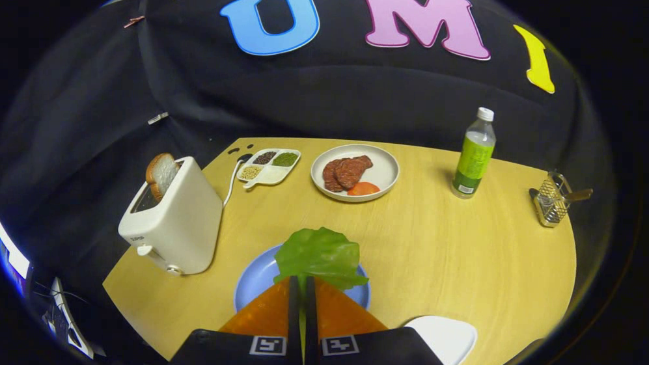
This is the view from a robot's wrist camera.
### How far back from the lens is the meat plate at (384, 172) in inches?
about 18.8 inches

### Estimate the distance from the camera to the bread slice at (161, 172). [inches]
about 11.2 inches

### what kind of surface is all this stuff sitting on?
it's on a light, yellowish wood-look table.

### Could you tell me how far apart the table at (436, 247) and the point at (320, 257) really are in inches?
about 10.1 inches

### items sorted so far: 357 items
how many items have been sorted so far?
357 items have been sorted so far.

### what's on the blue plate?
there's a green leaf that looks like lettuce on the blue plate.

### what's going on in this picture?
a gripper with orange fingers is reaching over a table set with food, plates, a bottle and a toaster, with big colorful letters on a dark cloth behind it.

